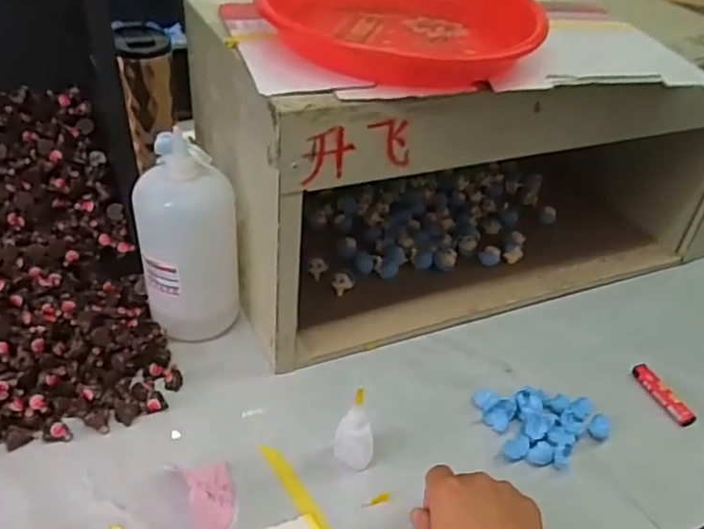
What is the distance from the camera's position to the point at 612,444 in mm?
598

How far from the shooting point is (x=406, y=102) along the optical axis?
1.715ft

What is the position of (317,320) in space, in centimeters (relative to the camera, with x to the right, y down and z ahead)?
(-3.7, 6.2, 70.9)

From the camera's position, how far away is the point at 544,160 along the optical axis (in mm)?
945

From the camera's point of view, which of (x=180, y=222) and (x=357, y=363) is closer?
(x=180, y=222)

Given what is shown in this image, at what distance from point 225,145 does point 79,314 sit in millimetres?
216

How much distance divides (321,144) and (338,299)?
25.4 cm

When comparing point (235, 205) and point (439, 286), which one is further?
point (439, 286)

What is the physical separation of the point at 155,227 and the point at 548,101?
370 mm

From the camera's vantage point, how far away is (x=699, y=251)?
0.841 meters

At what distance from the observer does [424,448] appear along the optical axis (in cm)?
58.6

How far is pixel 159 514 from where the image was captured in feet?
1.679

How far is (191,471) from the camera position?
0.543 meters

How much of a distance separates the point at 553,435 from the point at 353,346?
21.7 centimetres

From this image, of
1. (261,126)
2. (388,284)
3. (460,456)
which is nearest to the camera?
(261,126)

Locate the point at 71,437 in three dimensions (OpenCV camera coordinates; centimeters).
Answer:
(-24.6, 15.2, 56.5)

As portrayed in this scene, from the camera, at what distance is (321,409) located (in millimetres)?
613

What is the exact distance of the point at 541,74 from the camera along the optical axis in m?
0.557

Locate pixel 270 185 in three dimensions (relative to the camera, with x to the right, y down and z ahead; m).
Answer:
(-0.065, -0.063, 0.528)

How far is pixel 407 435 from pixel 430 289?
0.697 feet

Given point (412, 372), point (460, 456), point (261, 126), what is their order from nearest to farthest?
point (261, 126), point (460, 456), point (412, 372)

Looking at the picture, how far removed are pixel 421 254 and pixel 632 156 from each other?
12.93 inches

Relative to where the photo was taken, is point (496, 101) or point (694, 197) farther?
point (694, 197)
